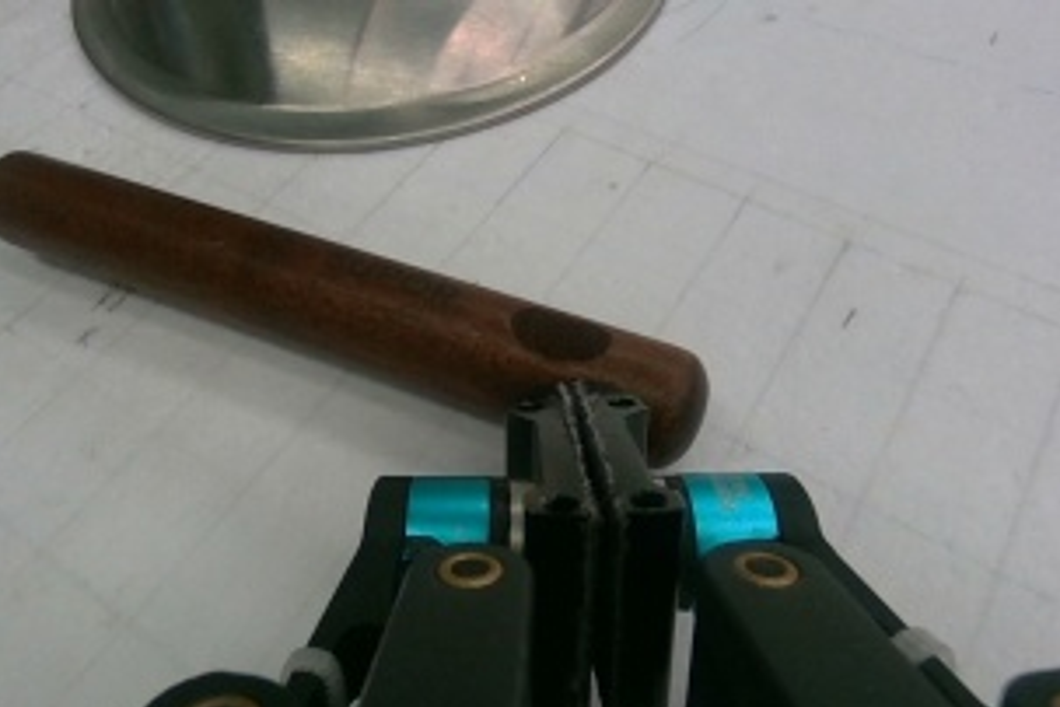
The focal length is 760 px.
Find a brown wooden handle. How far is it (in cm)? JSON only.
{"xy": [477, 344], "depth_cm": 10.8}
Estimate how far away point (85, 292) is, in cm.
13.8
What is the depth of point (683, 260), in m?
0.135
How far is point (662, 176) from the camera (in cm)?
14.6
